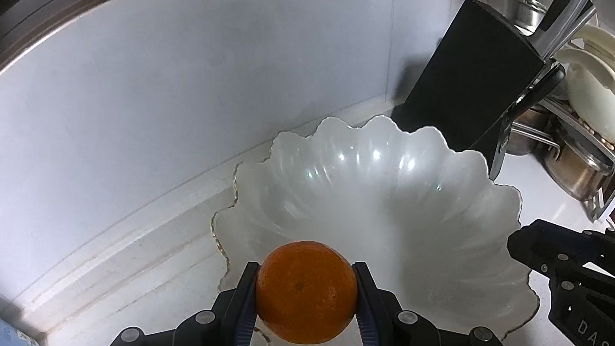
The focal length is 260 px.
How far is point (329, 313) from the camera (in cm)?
8.7
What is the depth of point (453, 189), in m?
0.261
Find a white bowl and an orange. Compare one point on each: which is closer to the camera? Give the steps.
White bowl: at (401, 203), depth ≈ 27.8 cm
Orange: at (307, 289), depth ≈ 9.0 cm
Depths: 9.0 < 27.8
Closer: orange
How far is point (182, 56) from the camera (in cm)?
16.6
